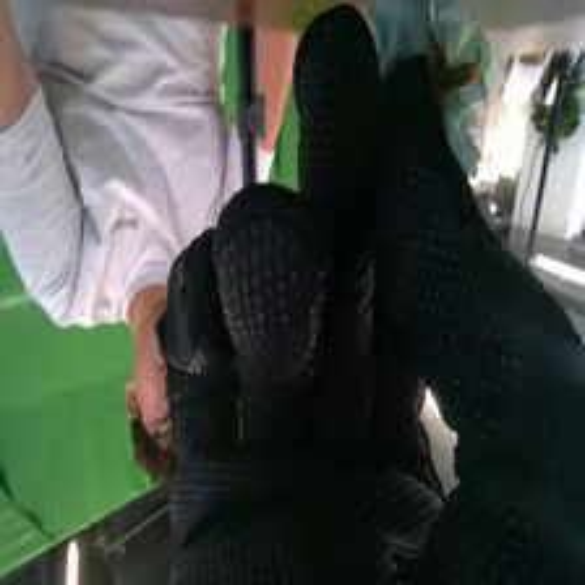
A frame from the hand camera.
Operator: From this vantage point, how far off is the point at (82, 419), in inches? Answer in a sentence.
Robot: I'd say 46.0 in.
Operator: How distant is the point at (197, 194) from the point at (69, 50), in inches? Tell me briefly.
Robot: approx 10.1 in
Operator: Which sits further from the lens, the point at (69, 50) or the point at (194, 139)? Answer in a sentence.
Robot: The point at (194, 139) is further.
Operator: Estimate the distance between the camera and the point at (139, 445). I need it in inches. Tell me briefly.
Robot: Roughly 27.2 in.
Operator: Could you figure out which of the point at (110, 105) and the point at (197, 194) is farther away? Answer in a sentence.
Robot: The point at (197, 194) lies farther out.
Operator: Kindly provide the distance between the point at (178, 137) and the point at (82, 419). I need it in inches. Tell me briefly.
Robot: Roughly 37.3 in in a straight line.
Operator: How far away does the point at (178, 137) sit from the point where this was shot, in inches? Tell me briefly.
Robot: 24.2 in from the camera.
Operator: Estimate how far the point at (110, 105) lies from the point at (139, 445) in the physical scene. I need it in inches. Answer in a sentence.
Robot: It comes to 16.7 in.
